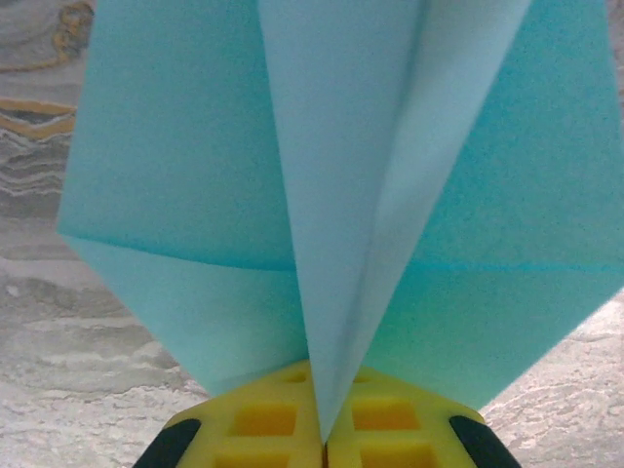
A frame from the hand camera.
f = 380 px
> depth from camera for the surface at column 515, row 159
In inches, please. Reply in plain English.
Relative to the camera, the surface at column 515, row 159 sits at a depth of 2.7 in.
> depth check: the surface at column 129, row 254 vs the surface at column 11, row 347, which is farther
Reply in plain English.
Of the surface at column 129, row 254 and the surface at column 11, row 347, the one farther from the camera is the surface at column 11, row 347.
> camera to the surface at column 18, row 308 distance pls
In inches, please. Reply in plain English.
From the look of it, the surface at column 18, row 308 is 3.4 in from the camera.
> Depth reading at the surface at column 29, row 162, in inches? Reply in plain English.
The camera sees the surface at column 29, row 162 at a depth of 2.9 in.
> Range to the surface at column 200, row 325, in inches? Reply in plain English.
The surface at column 200, row 325 is at a depth of 3.1 in.
